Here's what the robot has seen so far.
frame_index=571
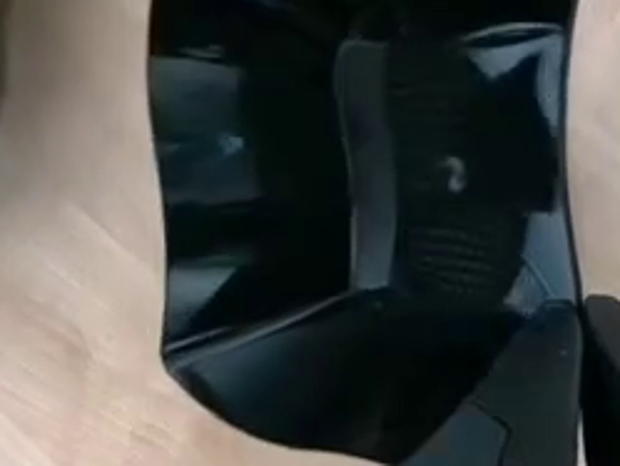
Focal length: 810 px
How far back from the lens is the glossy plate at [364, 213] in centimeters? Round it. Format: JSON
{"estimate_cm": 14}
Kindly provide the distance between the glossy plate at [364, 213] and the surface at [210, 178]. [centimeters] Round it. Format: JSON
{"estimate_cm": 3}
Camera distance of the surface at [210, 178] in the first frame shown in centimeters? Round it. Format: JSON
{"estimate_cm": 14}
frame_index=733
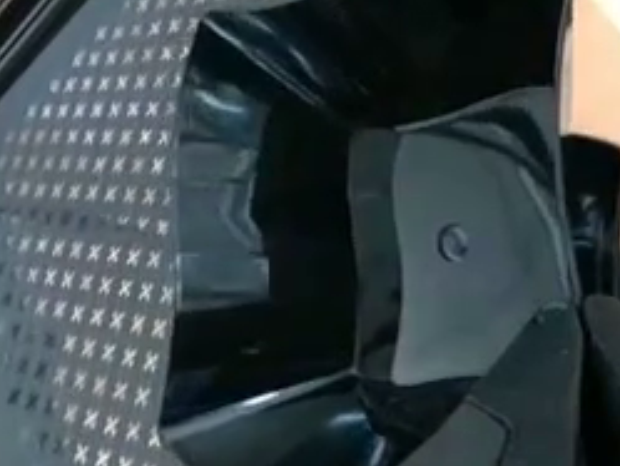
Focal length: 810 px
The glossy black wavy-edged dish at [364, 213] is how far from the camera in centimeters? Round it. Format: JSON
{"estimate_cm": 16}
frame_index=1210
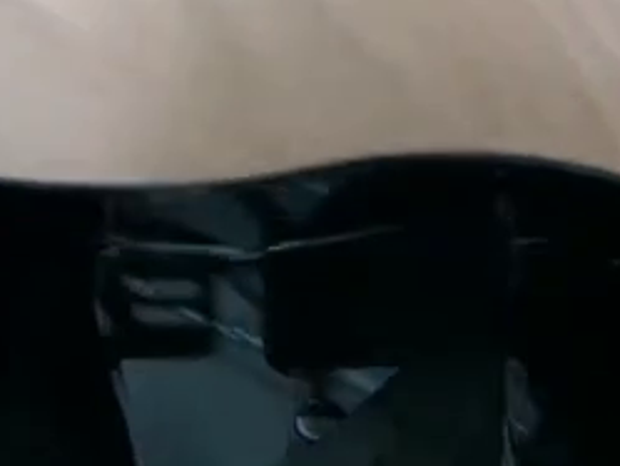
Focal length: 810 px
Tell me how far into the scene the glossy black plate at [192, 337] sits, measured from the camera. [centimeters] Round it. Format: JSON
{"estimate_cm": 12}
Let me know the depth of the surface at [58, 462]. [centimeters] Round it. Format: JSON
{"estimate_cm": 12}
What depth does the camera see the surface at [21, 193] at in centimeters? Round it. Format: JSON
{"estimate_cm": 12}
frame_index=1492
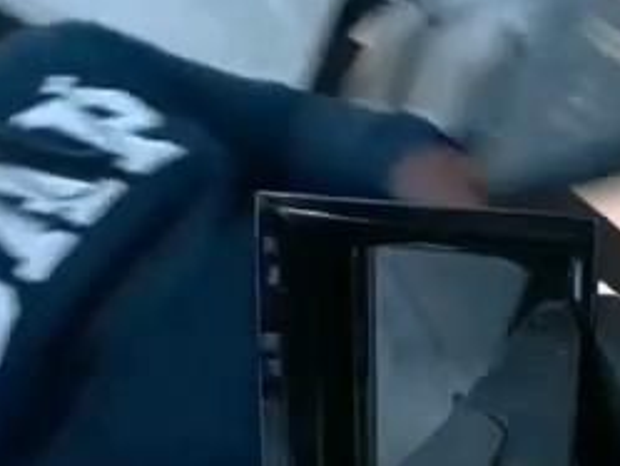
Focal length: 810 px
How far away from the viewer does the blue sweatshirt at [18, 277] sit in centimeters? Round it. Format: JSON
{"estimate_cm": 66}
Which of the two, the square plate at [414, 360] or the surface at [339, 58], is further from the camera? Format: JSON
{"estimate": "surface at [339, 58]"}
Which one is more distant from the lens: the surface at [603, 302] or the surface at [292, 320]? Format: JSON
{"estimate": "surface at [292, 320]"}
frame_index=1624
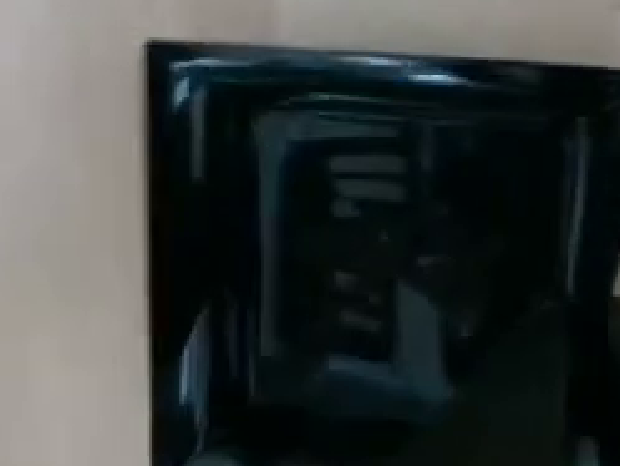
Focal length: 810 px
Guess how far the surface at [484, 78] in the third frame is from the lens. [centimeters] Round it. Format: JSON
{"estimate_cm": 10}
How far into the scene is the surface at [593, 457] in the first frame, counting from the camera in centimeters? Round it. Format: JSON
{"estimate_cm": 9}
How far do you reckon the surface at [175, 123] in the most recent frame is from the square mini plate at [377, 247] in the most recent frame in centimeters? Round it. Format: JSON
{"estimate_cm": 3}
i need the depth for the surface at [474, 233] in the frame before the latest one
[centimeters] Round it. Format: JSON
{"estimate_cm": 11}
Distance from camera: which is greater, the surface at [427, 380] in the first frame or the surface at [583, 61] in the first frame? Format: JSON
{"estimate": "surface at [583, 61] in the first frame"}
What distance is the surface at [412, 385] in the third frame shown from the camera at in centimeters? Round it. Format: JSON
{"estimate_cm": 8}
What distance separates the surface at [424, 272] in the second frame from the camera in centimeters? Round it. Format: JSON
{"estimate_cm": 15}
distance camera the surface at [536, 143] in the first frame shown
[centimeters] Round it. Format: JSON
{"estimate_cm": 12}
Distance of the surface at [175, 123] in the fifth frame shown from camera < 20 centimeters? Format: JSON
{"estimate": true}
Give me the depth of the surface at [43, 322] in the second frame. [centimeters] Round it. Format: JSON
{"estimate_cm": 33}
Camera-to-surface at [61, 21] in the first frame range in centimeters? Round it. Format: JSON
{"estimate_cm": 20}
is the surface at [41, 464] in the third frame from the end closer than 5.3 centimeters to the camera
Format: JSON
{"estimate": false}
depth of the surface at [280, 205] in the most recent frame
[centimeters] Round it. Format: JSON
{"estimate_cm": 11}
